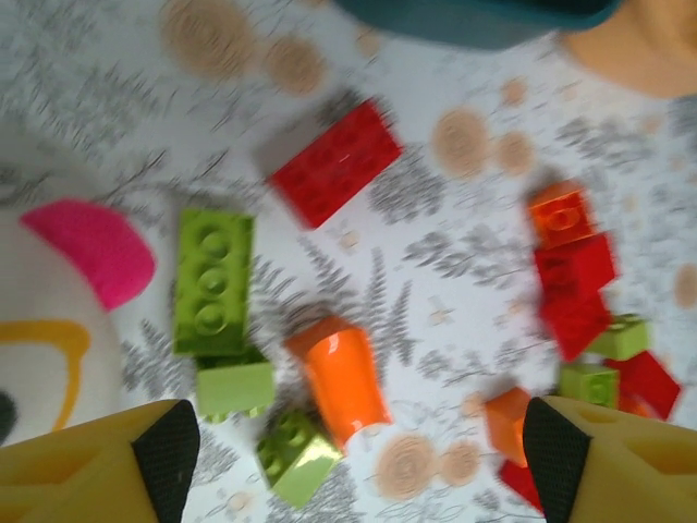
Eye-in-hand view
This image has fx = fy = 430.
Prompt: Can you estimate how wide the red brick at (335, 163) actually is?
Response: My estimate is 0.031 m.

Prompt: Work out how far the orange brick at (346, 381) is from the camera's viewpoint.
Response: 0.202 m, roughly.

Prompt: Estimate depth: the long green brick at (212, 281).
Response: Depth: 0.188 m.

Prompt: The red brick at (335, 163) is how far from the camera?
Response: 0.200 m.

